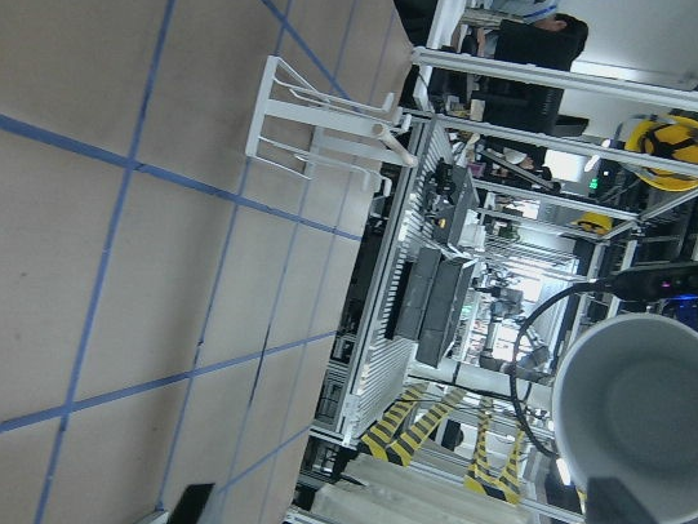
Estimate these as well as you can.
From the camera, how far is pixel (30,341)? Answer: 502 millimetres
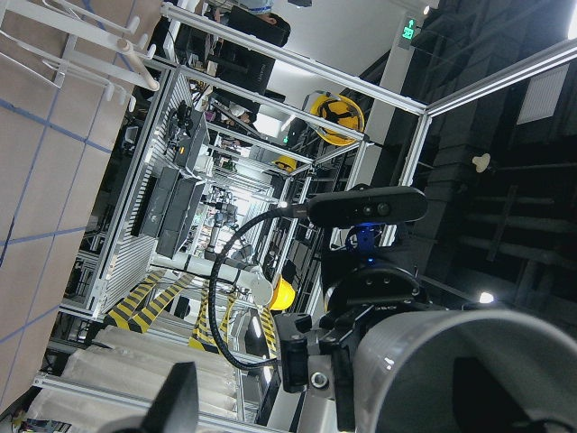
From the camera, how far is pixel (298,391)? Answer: 231 millimetres
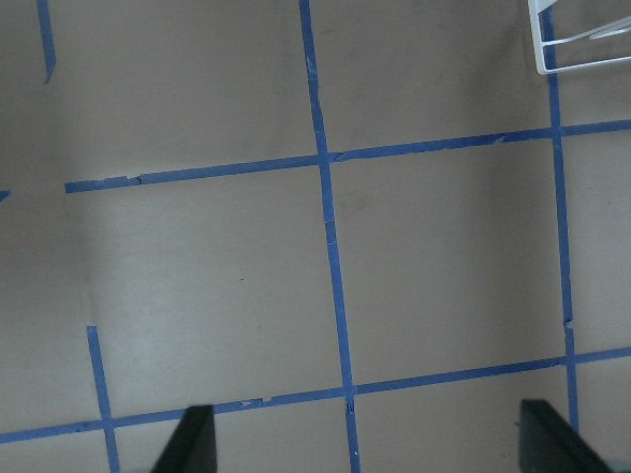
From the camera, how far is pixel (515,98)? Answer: 493 millimetres
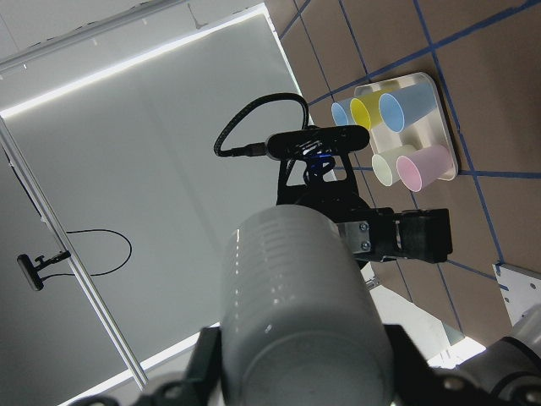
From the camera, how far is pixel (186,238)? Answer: 1847 millimetres
